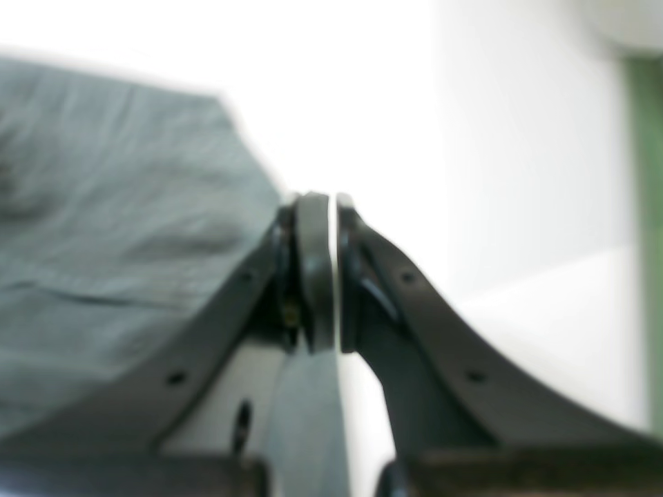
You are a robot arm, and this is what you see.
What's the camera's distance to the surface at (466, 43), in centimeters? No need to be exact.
around 25 centimeters
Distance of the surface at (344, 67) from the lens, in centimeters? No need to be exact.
around 23 centimeters
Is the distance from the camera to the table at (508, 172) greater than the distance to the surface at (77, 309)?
yes
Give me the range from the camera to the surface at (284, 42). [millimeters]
around 237 millimeters
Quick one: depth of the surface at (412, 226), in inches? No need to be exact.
around 8 inches
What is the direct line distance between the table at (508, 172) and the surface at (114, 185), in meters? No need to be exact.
around 0.21 meters
